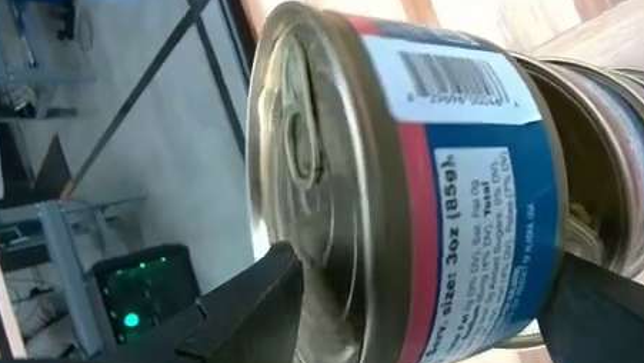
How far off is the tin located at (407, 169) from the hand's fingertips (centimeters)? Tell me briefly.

Roughly 4.1 centimeters.

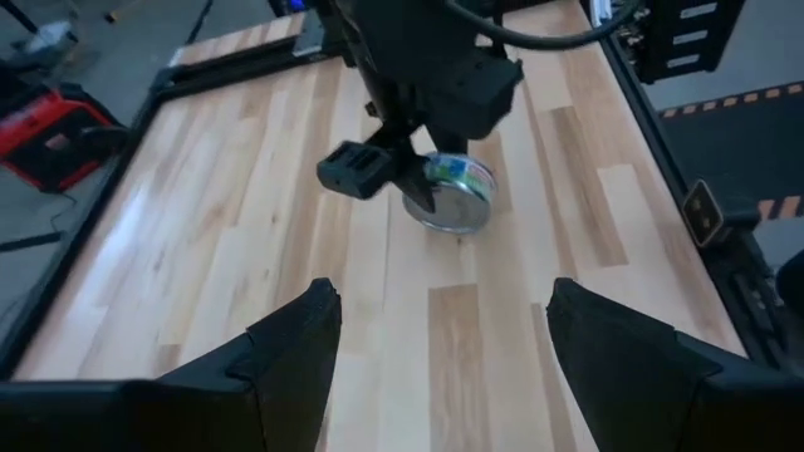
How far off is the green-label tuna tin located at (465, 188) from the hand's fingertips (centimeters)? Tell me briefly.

Roughly 24.6 centimeters.

